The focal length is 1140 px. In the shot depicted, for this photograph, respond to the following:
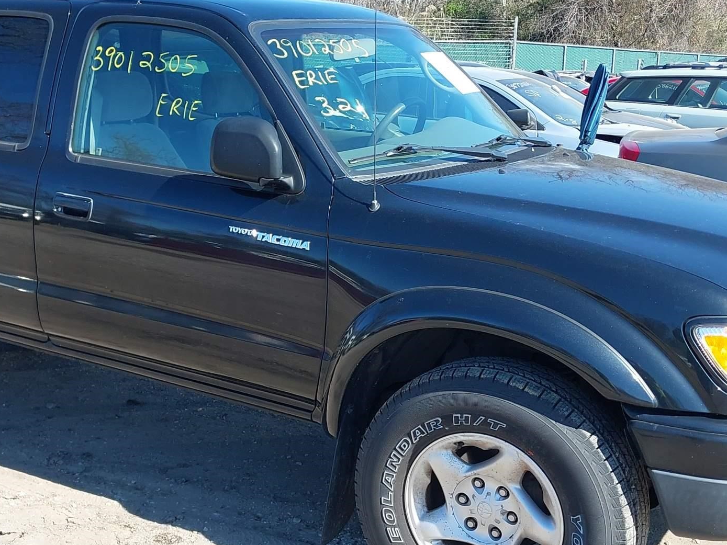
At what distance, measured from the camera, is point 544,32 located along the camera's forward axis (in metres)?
38.0

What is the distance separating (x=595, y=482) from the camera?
10.8 ft

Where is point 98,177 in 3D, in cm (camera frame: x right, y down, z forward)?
(-97, -35, 413)

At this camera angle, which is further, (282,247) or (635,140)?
(635,140)

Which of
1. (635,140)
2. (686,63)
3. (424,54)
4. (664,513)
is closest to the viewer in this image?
(664,513)

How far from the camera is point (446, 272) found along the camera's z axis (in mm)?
3470

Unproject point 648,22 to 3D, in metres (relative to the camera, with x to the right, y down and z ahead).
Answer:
(9.24, -8.14, 38.20)

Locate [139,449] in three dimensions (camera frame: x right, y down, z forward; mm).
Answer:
(-1007, 797, 5022)

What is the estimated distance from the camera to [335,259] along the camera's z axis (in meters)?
3.65

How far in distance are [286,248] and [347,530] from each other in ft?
4.17

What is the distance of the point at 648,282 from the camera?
10.7ft

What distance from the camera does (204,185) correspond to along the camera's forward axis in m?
3.91

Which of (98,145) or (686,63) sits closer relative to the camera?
(98,145)

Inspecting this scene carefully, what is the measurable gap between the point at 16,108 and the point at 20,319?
84 centimetres

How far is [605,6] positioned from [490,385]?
36.3 meters

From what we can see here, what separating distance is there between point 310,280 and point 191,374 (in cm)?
69

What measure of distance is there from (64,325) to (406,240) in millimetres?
1527

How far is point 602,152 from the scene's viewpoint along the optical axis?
9.77 meters

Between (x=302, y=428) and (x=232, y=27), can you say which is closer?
(x=232, y=27)

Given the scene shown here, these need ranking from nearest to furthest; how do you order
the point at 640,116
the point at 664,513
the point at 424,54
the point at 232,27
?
the point at 664,513 → the point at 232,27 → the point at 424,54 → the point at 640,116

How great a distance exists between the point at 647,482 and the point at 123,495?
7.06 ft

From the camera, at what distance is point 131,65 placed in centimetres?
422

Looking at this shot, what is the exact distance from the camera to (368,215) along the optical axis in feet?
11.9
